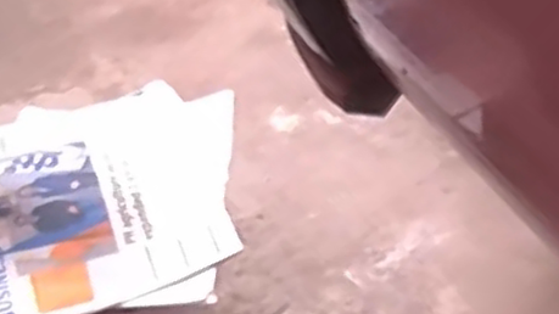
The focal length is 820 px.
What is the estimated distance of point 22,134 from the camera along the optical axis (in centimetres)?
100.3

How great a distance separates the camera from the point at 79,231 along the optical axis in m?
0.912

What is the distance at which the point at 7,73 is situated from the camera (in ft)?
5.570

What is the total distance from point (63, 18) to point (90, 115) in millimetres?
820

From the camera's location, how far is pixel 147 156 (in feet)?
3.270

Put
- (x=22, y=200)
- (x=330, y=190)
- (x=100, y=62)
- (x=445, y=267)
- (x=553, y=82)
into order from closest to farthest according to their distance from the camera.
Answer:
1. (x=553, y=82)
2. (x=22, y=200)
3. (x=445, y=267)
4. (x=330, y=190)
5. (x=100, y=62)

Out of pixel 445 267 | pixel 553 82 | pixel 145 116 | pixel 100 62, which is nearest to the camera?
pixel 553 82

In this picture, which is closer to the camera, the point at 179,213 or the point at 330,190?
the point at 179,213

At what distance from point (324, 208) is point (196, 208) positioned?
1.480 feet

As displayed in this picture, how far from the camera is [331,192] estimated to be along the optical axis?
1.374m

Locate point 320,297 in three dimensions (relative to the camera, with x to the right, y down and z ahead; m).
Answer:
(0.061, 0.206, 1.194)

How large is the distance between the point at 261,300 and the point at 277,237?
0.130 meters

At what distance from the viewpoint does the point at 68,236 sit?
0.909m

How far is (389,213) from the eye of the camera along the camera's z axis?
1329 mm

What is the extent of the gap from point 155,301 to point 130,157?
0.699 ft

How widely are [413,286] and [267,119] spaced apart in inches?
18.22

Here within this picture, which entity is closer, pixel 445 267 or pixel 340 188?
pixel 445 267

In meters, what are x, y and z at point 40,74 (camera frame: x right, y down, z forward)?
(-0.490, -0.168, 1.686)

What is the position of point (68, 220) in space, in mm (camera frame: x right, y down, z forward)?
(-238, 72, 917)

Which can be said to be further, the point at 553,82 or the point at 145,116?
the point at 145,116

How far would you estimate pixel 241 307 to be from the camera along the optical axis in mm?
1198

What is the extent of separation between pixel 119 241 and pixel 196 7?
107.0 cm

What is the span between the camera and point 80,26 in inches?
71.07
